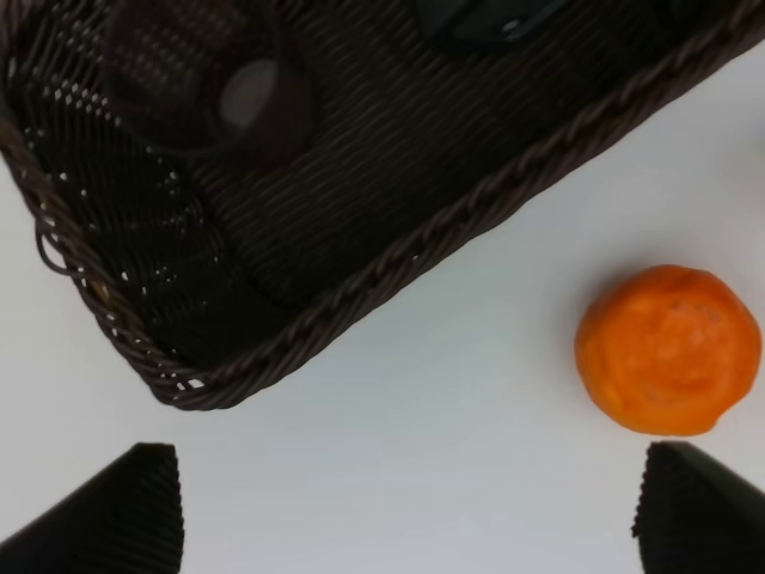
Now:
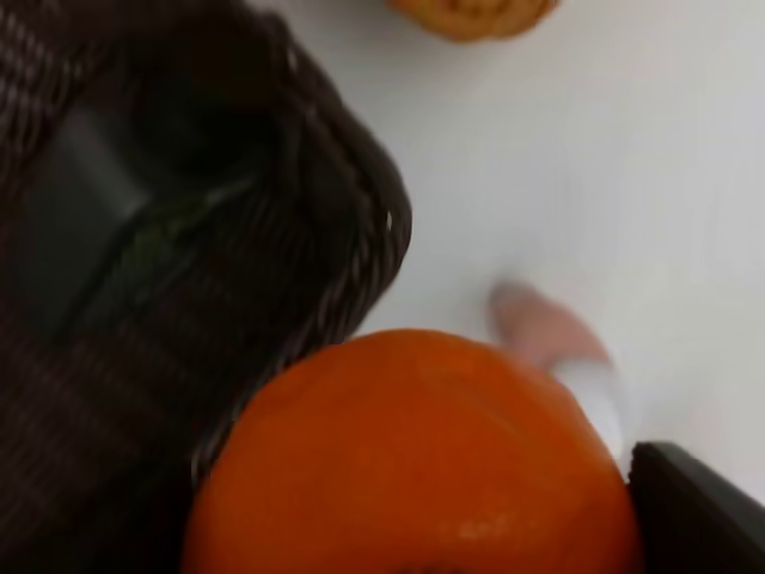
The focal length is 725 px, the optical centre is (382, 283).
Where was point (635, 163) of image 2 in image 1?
out of view
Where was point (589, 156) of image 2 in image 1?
out of view
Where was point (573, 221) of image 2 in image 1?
out of view
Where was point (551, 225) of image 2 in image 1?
out of view
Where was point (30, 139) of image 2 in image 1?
out of view
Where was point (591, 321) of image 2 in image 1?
out of view
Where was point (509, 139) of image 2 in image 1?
out of view
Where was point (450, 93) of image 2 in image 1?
out of view
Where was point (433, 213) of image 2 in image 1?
out of view
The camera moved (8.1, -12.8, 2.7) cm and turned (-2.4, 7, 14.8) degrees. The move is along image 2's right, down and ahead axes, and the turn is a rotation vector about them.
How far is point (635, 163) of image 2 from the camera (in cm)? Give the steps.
Match in image 1: out of view, so can't triangulate
Depth by eye ~ 31.3 cm
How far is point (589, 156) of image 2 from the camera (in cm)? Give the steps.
Match in image 1: out of view, so can't triangulate
Depth by eye ~ 31.3 cm
